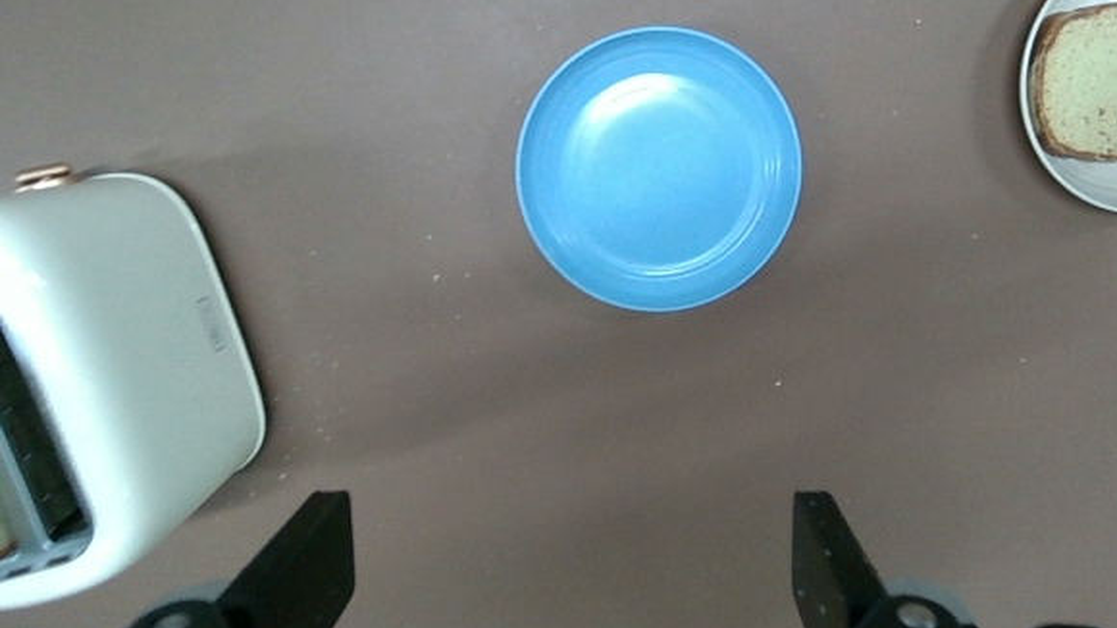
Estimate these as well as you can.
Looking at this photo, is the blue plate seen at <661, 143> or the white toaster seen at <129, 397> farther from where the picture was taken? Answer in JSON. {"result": "blue plate"}
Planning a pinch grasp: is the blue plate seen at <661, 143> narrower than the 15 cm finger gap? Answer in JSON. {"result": false}
